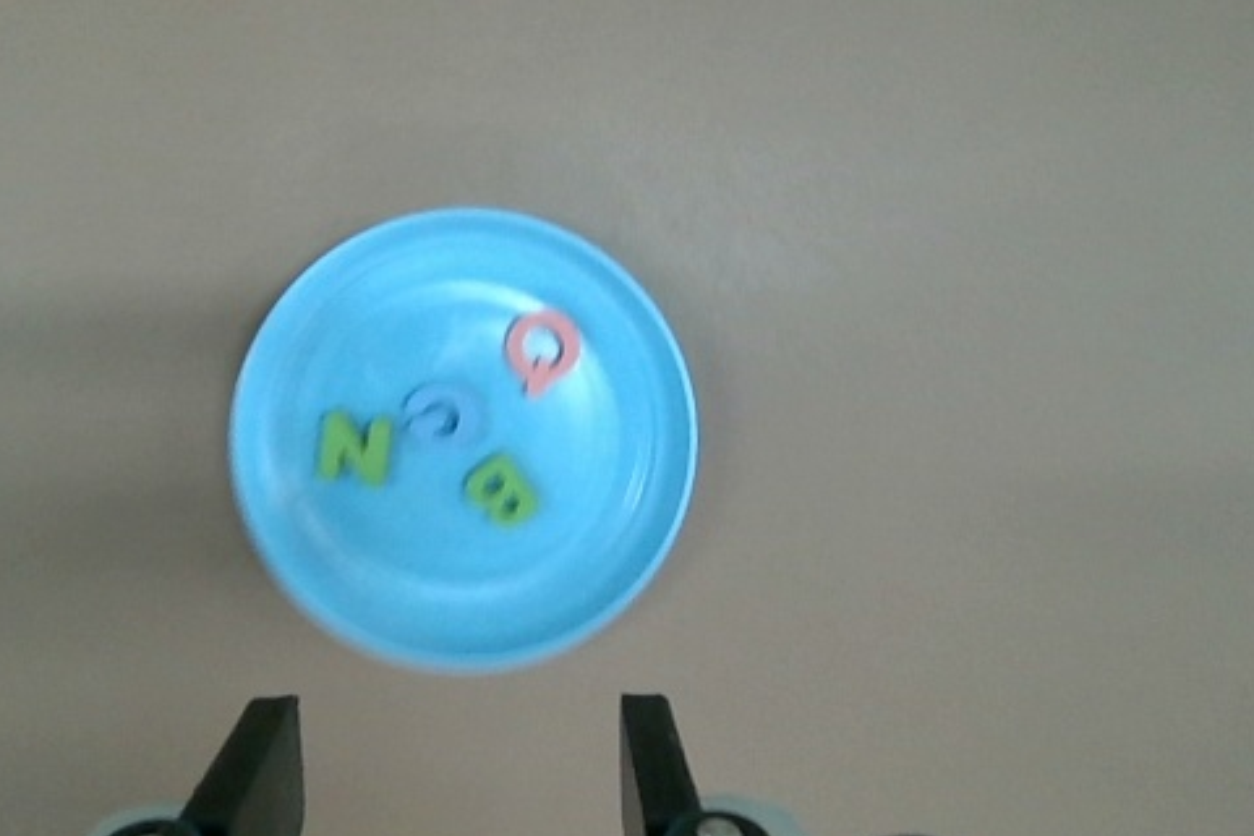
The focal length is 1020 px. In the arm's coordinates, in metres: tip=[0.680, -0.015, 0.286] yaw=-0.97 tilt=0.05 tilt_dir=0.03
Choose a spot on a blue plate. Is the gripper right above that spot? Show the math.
Blue plate: pixel (461, 437)
Where the gripper would land: (477, 461)
Error right in the image ≈ -0.007 m
Error up in the image ≈ 0.011 m
Image right, in the arm's axes = (cos(yaw), sin(yaw)) = (cos(-0.97), sin(-0.97)) = (0.565, -0.825)
Image up, in the arm's axes = (-sin(yaw), cos(yaw)) = (0.825, 0.565)
Move = error right × image right + error up × image up = -0.007 × (0.565, -0.825) + 0.011 × (0.825, 0.565) = (0.005, 0.012) m
Target = tip + move = (0.680, -0.015) + (0.005, 0.012) = (0.685, -0.003) m
Distance to move = √(0.005² + 0.012²) = 0.013 m
Lined up (within 0.02 m)? 0.013 < 0.02, so yes
